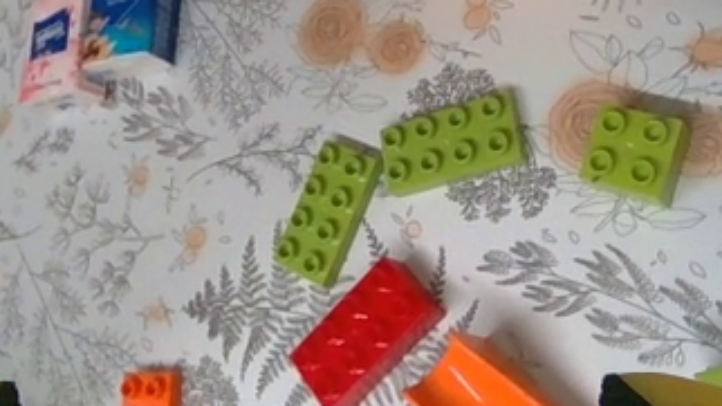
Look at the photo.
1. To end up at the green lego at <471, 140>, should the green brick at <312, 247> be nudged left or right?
right
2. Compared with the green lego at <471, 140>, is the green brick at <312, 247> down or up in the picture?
down
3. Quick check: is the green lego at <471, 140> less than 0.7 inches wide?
No.
